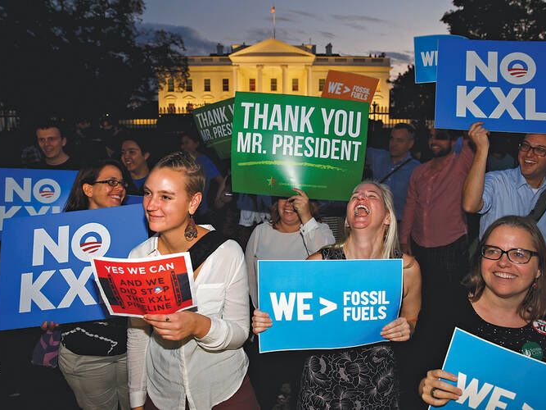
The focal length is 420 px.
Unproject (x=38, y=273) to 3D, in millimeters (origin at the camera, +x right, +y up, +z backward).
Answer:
(-1469, -427, -2654)

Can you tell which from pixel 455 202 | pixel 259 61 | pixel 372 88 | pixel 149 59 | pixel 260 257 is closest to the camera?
pixel 260 257

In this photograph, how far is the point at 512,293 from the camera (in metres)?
2.12

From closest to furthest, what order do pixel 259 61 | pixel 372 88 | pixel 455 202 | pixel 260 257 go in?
pixel 260 257 < pixel 455 202 < pixel 372 88 < pixel 259 61

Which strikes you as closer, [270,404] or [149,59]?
[270,404]

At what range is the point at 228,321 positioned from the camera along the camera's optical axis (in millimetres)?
2189

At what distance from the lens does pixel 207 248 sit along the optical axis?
220 centimetres

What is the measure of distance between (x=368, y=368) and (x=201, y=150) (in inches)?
258

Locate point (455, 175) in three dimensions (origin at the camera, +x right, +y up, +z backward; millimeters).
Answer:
(2085, 341, -4747)

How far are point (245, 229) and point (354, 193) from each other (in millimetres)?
3118

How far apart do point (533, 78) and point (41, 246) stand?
377cm

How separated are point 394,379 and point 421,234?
2783 mm

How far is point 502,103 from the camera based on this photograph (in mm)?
3268

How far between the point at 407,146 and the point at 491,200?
2995 millimetres

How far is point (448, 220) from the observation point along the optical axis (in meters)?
4.79

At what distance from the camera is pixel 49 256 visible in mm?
2680

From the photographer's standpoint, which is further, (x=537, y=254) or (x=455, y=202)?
(x=455, y=202)

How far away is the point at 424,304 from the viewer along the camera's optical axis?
2767mm

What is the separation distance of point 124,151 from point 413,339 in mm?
4125

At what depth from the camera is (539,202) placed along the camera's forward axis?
349 cm

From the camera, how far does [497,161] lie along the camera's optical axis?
6.95 metres

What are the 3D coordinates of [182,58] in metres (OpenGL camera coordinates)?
(-6.94, 11.27, -32.49)

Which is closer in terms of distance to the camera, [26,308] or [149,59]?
[26,308]
